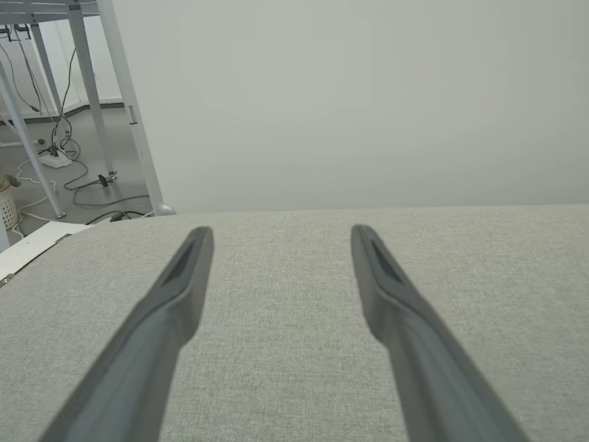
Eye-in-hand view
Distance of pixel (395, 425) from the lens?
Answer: 8.3 inches
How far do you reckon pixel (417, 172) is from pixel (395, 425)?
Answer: 20.2 inches
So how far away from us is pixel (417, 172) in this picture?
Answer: 25.5 inches
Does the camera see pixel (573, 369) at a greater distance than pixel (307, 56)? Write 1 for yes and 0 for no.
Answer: 0
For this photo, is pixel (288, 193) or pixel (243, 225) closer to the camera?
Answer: pixel (243, 225)
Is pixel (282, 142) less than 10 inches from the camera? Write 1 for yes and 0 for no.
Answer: 0
